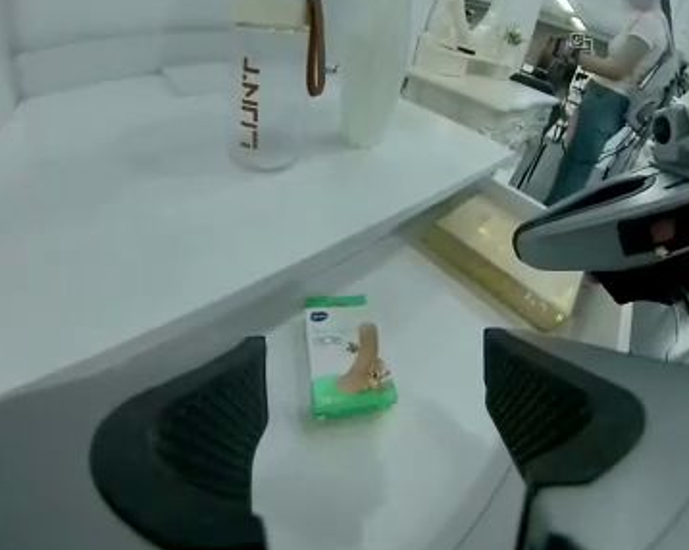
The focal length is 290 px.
* **pixel (116, 106) vs the packet @ (345, 360) farther:** pixel (116, 106)
* **pixel (187, 260) z distance from camera (centimeters):** 18
* **depth to pixel (255, 306) (centimeters):** 31
